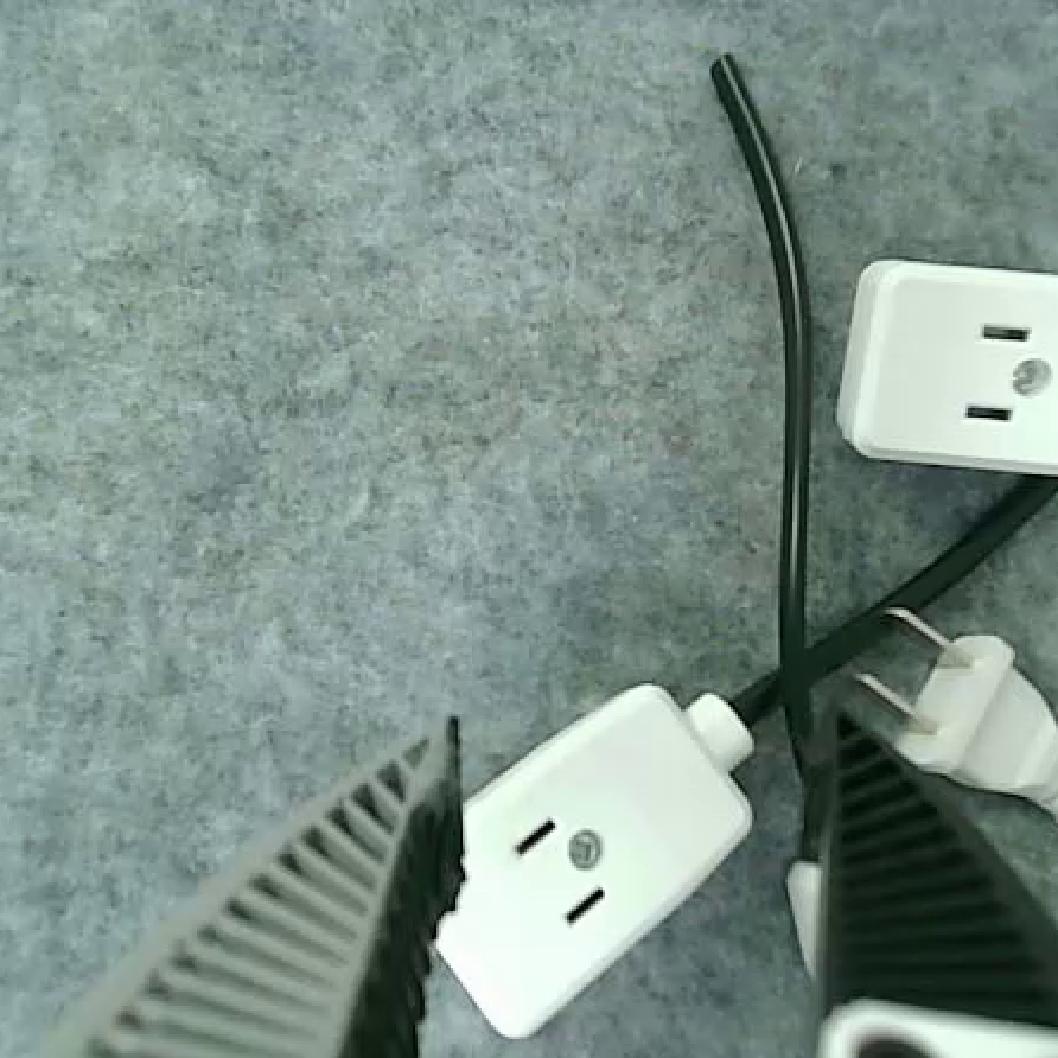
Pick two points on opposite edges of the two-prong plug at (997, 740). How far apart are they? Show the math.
Actual span ≈ 1.9 cm
Edge pixels: (977, 789), (1024, 678)
Span in the image = √((1024 − 977)² + (789 − 678)²) = 121 px
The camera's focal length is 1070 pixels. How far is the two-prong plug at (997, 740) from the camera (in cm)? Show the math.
Depth = focal length × actual span / span in the image = 1070 × 1.9 / 121 = 16.8 cm
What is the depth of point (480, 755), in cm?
17.5
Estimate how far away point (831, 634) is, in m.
0.17
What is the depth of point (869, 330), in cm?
16.2
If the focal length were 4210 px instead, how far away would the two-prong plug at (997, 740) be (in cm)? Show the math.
Depth = focal length × actual span / span in the image = 4210 × 1.9 / 121 = 66.1 cm
